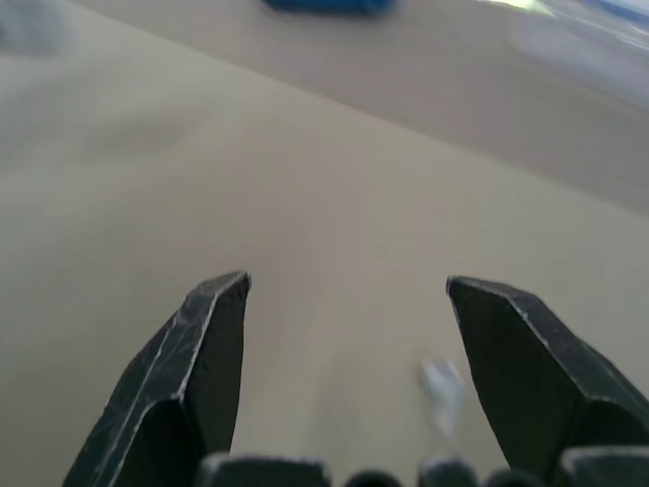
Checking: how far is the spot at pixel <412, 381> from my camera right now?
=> About 17.0 cm from the camera.
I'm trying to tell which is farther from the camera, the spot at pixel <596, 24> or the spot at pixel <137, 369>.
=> The spot at pixel <596, 24> is farther.
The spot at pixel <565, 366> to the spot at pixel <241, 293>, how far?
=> approx 6.6 cm
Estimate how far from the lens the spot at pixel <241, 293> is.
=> 9.3 cm.
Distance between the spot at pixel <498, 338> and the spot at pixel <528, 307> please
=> About 0.9 cm, straight-line.
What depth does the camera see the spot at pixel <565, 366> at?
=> Maybe 6.1 cm.
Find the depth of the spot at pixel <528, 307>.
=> 7.3 cm, roughly.
